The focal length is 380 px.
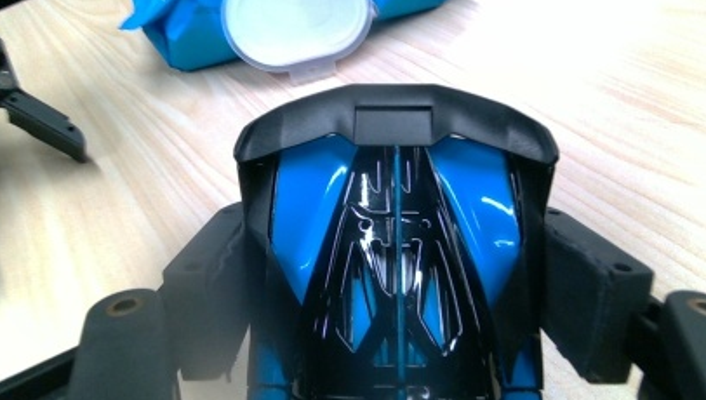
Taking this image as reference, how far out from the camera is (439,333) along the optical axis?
7.6 cm

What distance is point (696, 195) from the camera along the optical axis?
0.495ft

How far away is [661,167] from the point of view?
0.526 ft

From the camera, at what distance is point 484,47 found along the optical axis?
22.4 centimetres

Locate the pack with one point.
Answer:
(188, 32)

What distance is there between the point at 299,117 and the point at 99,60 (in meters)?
0.278

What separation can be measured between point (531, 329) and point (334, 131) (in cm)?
5.8

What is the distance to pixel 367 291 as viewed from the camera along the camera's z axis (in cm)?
7.7

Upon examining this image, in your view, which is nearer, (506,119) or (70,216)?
(506,119)

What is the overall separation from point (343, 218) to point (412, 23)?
211mm

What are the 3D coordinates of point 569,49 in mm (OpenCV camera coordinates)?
(122, -85, 213)

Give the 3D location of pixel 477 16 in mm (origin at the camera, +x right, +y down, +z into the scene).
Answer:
(80, -119, 244)

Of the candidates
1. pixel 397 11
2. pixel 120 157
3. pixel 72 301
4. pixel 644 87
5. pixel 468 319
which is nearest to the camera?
pixel 468 319

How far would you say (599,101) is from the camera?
0.187 meters

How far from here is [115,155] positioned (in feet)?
0.703

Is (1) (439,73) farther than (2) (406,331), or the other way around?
(1) (439,73)

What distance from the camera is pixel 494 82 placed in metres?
0.205

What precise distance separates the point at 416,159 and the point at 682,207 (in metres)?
0.136
